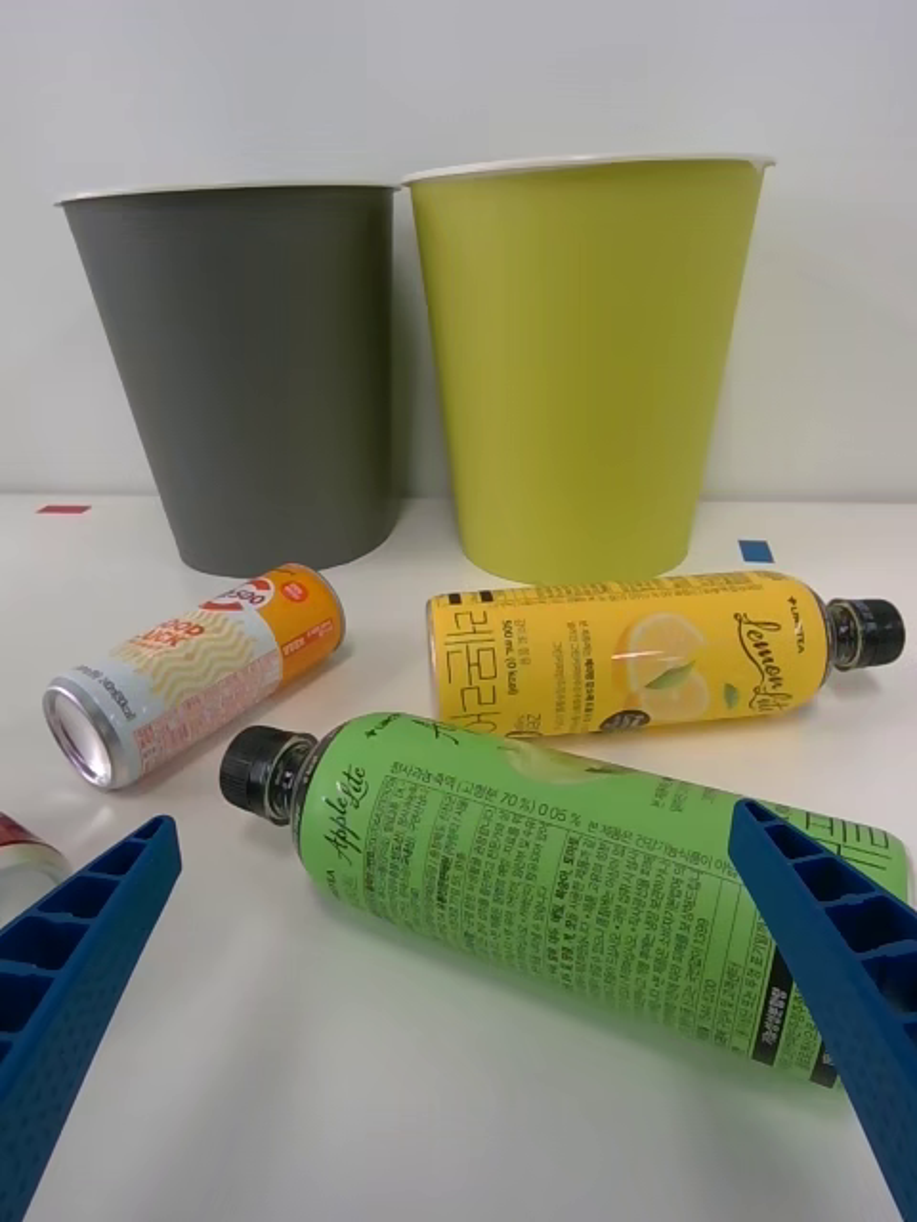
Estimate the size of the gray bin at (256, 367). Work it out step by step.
Actual size ≈ 23.0 cm
Edge pixels: (227, 188), (231, 573)
Size in pixels = √((231 − 227)² + (573 − 188)²) = 385 px
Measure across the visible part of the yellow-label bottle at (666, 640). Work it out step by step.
Actual size ≈ 6.0 cm
Edge pixels: (662, 579), (673, 722)
Size in pixels = √((673 − 662)² + (722 − 579)²) = 143 px
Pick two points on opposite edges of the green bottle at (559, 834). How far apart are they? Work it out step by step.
Actual size ≈ 6.1 cm
Edge pixels: (511, 967), (587, 759)
Size in pixels = √((587 − 511)² + (967 − 759)²) = 221 px
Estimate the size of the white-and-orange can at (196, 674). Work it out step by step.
Actual size ≈ 13.8 cm
Edge pixels: (62, 746), (339, 600)
Size in pixels = √((339 − 62)² + (746 − 600)²) = 313 px
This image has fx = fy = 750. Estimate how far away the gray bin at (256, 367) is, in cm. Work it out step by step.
Distance from the camera = focal length × actual size ÷ size in pixels = 750 × 23.0 ÷ 385 = 44.8 cm
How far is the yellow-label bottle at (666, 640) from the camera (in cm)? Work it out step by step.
Distance from the camera = focal length × actual size ÷ size in pixels = 750 × 6.0 ÷ 143 = 31.5 cm
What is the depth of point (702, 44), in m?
0.460
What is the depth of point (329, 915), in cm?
24.9
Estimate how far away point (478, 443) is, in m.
0.445
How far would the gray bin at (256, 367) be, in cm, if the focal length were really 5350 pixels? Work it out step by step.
Distance from the camera = focal length × actual size ÷ size in pixels = 5350 × 23.0 ÷ 385 = 319.6 cm
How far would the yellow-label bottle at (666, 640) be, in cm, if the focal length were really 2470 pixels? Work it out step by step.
Distance from the camera = focal length × actual size ÷ size in pixels = 2470 × 6.0 ÷ 143 = 103.6 cm
